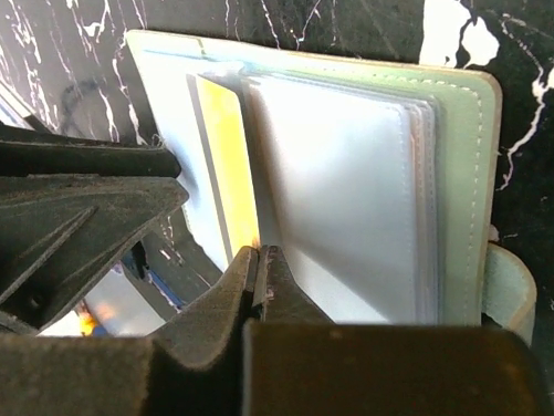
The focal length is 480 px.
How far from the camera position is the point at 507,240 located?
0.107 m

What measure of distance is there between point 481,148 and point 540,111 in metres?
0.013

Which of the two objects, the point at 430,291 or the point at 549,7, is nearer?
the point at 549,7

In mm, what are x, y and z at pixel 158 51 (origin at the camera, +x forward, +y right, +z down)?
(186, -46, -61)

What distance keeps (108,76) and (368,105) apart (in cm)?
18.0

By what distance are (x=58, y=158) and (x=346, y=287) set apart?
0.124 meters

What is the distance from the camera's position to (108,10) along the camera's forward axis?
8.21 inches

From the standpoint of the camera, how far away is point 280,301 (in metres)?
0.095

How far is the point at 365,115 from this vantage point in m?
0.112

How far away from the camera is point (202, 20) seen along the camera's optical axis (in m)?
0.157

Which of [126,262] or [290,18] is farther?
[126,262]

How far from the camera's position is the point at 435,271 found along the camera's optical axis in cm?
12.4

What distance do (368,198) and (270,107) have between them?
0.132ft

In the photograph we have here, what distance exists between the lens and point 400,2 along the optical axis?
0.100 meters

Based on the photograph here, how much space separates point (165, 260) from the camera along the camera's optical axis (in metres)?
0.333

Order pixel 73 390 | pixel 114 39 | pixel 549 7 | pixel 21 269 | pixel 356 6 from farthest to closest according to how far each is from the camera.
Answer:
pixel 114 39
pixel 21 269
pixel 356 6
pixel 549 7
pixel 73 390

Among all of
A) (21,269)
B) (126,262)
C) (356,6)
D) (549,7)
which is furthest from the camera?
(126,262)

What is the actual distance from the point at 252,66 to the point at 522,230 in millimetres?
88

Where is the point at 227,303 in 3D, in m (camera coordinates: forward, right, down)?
(0.094, -0.010, 0.019)

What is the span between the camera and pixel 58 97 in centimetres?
34.2

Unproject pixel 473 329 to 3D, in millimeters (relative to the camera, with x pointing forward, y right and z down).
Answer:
(34, 14, 9)

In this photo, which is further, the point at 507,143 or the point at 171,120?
the point at 171,120
